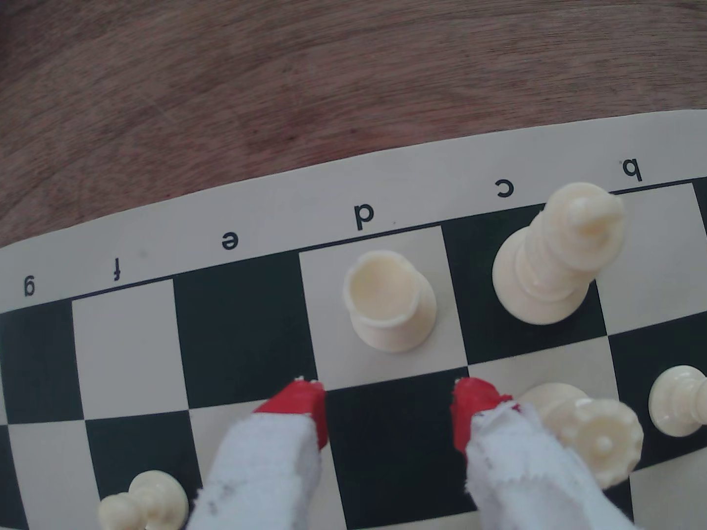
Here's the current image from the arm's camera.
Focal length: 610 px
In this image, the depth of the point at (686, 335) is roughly 14 cm.
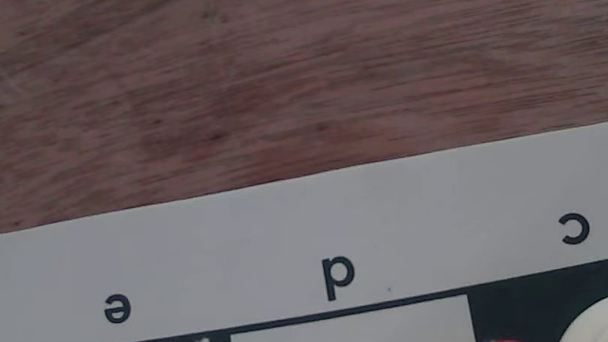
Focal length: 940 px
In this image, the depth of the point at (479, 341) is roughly 14 cm.
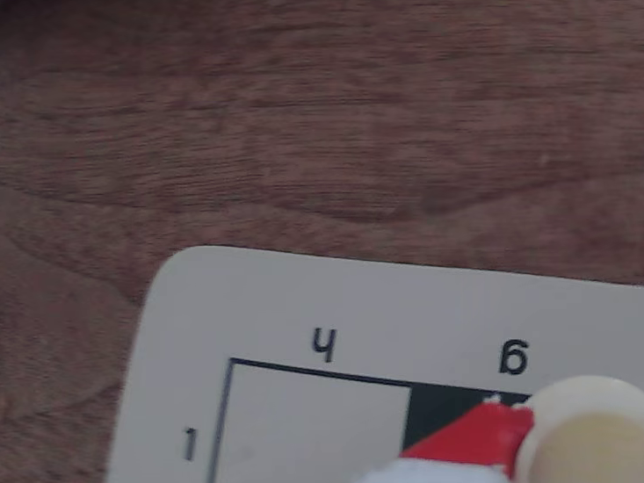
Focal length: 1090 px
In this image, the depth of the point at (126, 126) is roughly 24 cm.
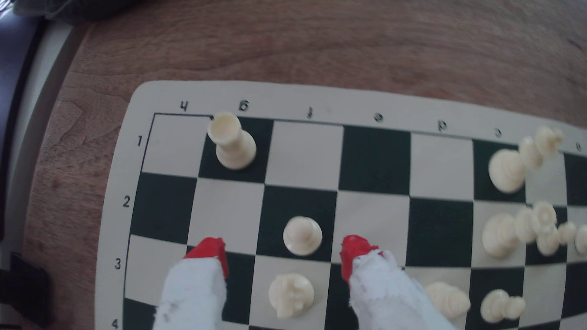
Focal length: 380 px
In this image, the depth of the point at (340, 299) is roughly 18 cm.
